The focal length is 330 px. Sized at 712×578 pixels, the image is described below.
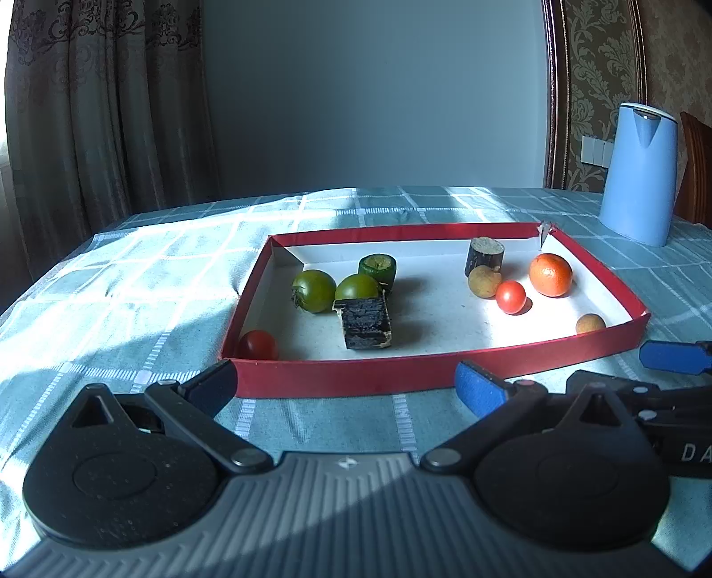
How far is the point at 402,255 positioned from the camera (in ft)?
1.121

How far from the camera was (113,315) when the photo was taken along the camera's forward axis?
0.880ft

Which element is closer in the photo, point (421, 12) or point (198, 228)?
point (198, 228)

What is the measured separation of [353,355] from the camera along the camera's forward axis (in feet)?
0.720

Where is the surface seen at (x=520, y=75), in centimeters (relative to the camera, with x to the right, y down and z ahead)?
(56.6, -67.2, 81.9)

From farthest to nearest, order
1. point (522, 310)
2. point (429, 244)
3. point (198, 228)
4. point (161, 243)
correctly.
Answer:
point (198, 228)
point (161, 243)
point (429, 244)
point (522, 310)

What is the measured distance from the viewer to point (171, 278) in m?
0.331

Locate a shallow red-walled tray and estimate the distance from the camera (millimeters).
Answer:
(347, 378), 175 millimeters

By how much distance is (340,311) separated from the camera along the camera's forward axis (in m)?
0.212

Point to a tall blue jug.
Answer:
(640, 174)

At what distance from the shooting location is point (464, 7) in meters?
0.752

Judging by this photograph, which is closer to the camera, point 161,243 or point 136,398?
point 136,398

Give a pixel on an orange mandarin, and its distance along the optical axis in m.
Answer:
(551, 274), 0.254 m

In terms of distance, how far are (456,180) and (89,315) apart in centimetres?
109.5

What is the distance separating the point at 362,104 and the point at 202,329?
100.2 cm

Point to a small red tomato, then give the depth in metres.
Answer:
(258, 345), 0.201 metres

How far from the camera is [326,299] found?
0.252 meters

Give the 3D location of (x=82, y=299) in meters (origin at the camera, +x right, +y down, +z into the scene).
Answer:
(-0.308, 0.021, 0.296)

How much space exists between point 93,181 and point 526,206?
0.986 metres

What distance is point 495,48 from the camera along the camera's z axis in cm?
79.7

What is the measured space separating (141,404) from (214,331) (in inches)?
6.69
